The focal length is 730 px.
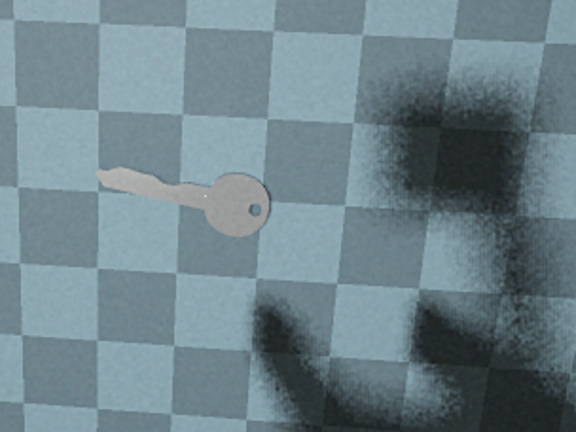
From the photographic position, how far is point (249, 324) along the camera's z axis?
23.1 cm

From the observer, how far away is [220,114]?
21.2cm

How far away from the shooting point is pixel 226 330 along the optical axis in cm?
23.1

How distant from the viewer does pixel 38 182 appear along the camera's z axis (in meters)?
0.214

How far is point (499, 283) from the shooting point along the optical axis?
0.760 ft

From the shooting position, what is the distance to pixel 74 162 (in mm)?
213

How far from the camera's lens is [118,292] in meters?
0.225
